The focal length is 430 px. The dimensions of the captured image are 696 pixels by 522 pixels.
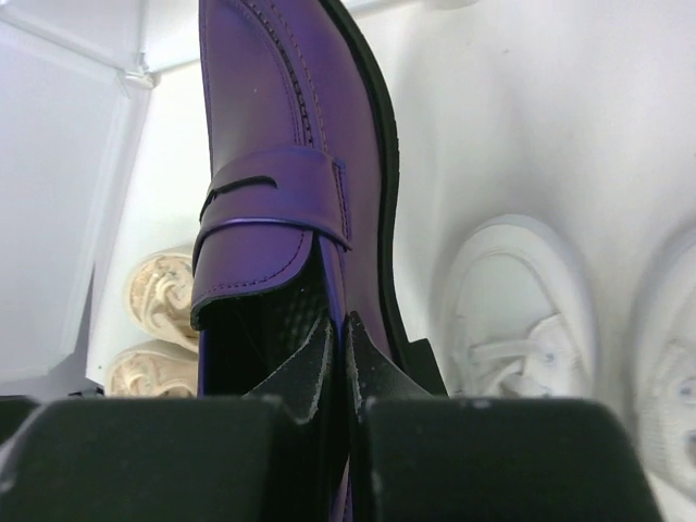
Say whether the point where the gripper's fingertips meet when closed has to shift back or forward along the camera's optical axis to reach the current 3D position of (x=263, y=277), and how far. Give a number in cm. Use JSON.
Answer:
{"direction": "back", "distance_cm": 1.8}

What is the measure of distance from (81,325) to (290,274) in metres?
0.581

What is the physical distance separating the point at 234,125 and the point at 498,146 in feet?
0.618

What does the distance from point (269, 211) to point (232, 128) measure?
0.050 metres

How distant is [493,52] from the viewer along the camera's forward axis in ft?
0.948

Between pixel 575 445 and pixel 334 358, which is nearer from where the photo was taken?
pixel 575 445

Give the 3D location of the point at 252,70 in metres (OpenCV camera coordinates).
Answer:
(-0.038, -0.078, 0.171)

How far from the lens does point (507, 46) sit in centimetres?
28.4

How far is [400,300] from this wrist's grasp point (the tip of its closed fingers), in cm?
17.6

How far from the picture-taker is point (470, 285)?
0.805ft

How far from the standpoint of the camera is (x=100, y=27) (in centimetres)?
47.3

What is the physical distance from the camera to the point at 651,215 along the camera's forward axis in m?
0.234

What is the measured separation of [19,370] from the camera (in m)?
0.538

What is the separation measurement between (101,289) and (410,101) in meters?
0.487

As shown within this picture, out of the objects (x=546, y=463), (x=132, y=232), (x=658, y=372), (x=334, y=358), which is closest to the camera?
(x=546, y=463)

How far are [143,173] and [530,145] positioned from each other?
18.04 inches

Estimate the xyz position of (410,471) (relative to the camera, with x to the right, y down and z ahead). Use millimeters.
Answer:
(5, 15, 31)

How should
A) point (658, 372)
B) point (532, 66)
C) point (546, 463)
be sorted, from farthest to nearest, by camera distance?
point (532, 66)
point (658, 372)
point (546, 463)

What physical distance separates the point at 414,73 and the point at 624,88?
5.56 inches

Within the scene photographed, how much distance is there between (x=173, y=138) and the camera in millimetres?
500

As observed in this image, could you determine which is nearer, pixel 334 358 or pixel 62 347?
pixel 334 358

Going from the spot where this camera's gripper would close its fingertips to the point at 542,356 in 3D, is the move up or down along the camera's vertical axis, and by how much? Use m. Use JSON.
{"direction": "down", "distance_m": 0.026}

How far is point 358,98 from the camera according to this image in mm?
182

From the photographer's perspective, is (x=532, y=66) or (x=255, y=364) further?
(x=532, y=66)

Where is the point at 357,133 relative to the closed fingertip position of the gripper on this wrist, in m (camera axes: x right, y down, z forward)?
(0.006, -0.074, 0.028)

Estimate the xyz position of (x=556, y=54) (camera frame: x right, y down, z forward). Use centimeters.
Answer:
(13.3, -13.1, 26.6)

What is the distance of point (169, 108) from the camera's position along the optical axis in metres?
0.508
